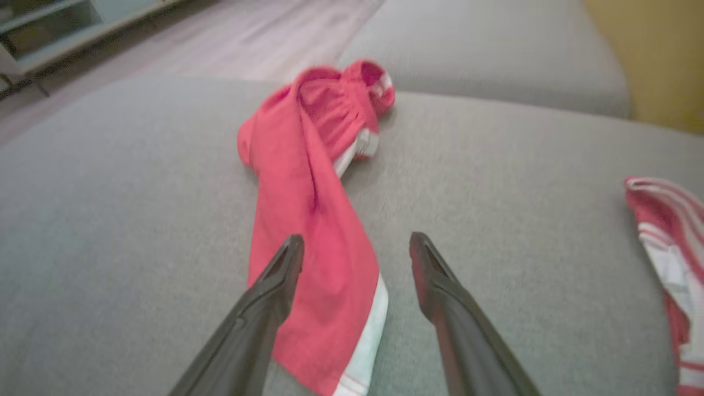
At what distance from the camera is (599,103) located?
0.432 metres

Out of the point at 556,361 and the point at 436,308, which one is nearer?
the point at 436,308

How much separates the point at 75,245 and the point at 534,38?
2.481 ft

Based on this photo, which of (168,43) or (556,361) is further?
(168,43)

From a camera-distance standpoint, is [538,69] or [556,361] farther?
[538,69]

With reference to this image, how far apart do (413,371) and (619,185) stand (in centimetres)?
25.6

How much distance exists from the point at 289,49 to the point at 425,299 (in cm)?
171.0

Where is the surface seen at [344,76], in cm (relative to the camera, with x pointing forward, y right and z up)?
(29.7, -0.9, 15.8)

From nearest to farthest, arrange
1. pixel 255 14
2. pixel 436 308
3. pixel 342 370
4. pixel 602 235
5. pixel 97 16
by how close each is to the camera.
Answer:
pixel 436 308 → pixel 342 370 → pixel 602 235 → pixel 97 16 → pixel 255 14

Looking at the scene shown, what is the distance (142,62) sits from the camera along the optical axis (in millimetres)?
1519

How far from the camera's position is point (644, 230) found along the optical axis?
0.636 ft

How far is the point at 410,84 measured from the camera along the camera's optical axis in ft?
1.637

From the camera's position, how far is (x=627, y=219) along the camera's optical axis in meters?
0.217

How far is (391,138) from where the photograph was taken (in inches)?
11.62

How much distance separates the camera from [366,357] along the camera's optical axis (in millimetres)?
161

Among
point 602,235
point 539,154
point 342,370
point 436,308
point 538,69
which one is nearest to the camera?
point 436,308

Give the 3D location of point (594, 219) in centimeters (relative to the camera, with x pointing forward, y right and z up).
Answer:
(21.9, 20.0, 0.0)

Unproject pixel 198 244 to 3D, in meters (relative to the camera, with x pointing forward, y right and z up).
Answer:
(0.230, -0.132, -0.021)

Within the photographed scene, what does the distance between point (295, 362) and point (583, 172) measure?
0.994ft

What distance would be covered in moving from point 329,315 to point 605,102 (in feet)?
1.859

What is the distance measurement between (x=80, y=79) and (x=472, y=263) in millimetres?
2235

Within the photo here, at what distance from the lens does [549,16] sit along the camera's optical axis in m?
0.570

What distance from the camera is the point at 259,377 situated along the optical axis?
6.5cm
